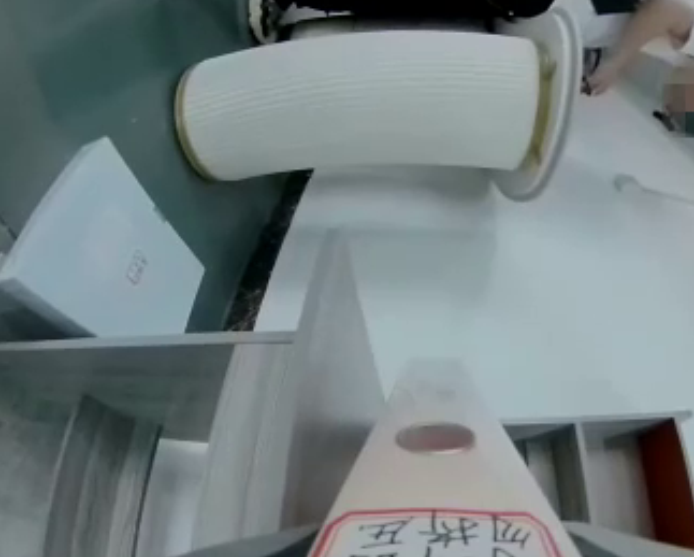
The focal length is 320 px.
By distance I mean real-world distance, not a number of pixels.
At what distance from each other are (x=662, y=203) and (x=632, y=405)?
1047 millimetres

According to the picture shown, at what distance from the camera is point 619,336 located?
2.025ft

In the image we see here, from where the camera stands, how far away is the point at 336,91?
682 mm

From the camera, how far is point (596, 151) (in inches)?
50.52

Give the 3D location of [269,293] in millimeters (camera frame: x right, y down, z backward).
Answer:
(-206, 37, -902)

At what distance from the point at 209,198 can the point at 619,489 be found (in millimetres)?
1122

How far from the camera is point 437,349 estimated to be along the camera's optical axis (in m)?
0.687

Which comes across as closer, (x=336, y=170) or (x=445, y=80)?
(x=445, y=80)

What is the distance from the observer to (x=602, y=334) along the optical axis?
0.631 m

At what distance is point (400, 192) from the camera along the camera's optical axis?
1.130 meters

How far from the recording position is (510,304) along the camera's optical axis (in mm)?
739

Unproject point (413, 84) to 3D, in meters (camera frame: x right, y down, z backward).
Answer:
(0.112, -0.394, -0.636)

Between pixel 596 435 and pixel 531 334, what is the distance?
29.0 cm

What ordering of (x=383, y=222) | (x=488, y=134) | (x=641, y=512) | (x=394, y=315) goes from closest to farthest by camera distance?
1. (x=641, y=512)
2. (x=488, y=134)
3. (x=394, y=315)
4. (x=383, y=222)

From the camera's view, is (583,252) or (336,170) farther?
(336,170)

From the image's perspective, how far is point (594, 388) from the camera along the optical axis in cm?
54.3

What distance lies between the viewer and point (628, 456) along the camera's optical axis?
414 mm

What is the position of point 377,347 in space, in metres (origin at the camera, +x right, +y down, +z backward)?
(0.064, 0.151, -0.716)

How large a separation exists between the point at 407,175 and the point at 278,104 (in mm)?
615

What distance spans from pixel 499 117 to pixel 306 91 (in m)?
0.393

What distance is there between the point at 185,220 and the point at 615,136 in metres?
2.018

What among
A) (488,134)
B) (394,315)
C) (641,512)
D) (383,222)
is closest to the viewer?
(641,512)
